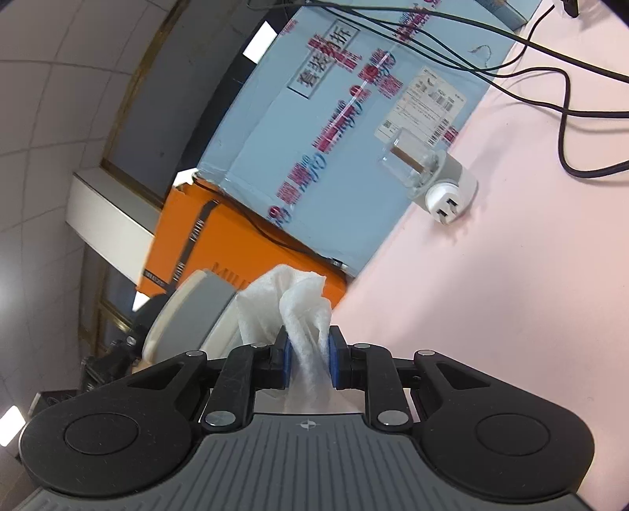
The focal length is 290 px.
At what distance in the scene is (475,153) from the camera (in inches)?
10.08

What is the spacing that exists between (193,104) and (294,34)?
3.40m

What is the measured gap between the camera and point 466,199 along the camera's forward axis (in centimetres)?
21.2

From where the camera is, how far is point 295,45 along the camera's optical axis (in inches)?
12.49

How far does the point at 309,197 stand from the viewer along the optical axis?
15.15 inches

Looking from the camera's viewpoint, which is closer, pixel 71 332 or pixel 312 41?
pixel 312 41

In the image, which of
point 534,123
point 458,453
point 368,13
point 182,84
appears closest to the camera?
point 458,453

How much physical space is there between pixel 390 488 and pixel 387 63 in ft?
1.36

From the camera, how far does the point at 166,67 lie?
2.05m

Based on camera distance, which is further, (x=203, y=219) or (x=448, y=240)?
(x=203, y=219)

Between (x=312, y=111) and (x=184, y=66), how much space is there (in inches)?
115.38

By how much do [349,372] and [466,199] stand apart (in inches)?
7.47

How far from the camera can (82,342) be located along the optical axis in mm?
3112

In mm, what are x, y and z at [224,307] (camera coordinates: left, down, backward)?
(49, 26, -169)

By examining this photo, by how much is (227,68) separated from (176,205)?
3695 millimetres

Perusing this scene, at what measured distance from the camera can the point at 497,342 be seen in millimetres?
119

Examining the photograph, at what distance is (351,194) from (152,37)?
2.49 metres

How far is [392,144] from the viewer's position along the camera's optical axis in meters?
0.23

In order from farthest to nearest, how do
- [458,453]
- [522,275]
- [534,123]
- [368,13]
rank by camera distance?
[368,13], [534,123], [522,275], [458,453]

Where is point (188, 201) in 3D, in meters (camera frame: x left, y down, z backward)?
(0.163, -0.085, -0.379)

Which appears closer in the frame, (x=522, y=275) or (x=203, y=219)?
(x=522, y=275)

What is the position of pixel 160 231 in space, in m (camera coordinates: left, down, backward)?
(0.217, -0.047, -0.399)

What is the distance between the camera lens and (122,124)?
2044mm
